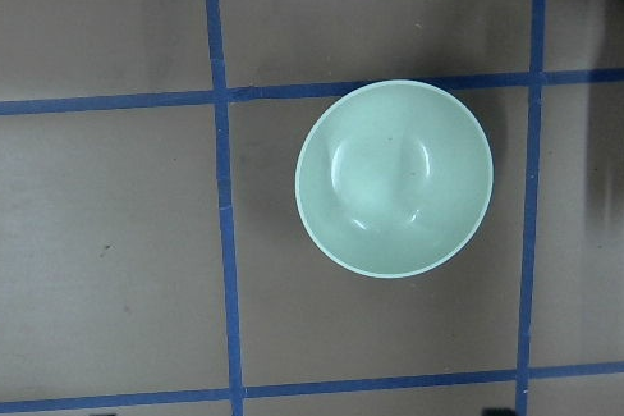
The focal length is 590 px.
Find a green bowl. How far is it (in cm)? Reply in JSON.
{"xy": [395, 168], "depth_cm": 45.4}
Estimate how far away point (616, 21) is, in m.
0.440
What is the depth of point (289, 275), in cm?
47.0
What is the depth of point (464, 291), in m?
0.478
